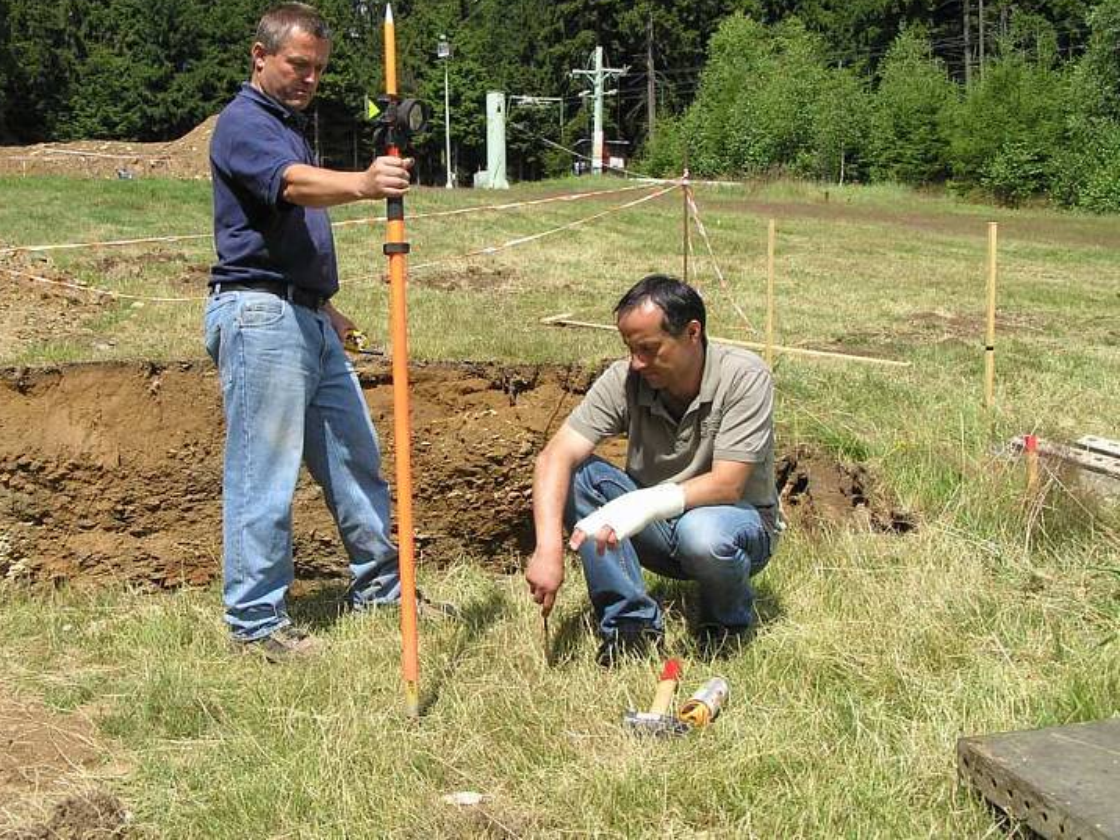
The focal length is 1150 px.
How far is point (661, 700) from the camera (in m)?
3.117
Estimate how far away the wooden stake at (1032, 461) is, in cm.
477.3
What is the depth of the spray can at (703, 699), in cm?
318.3
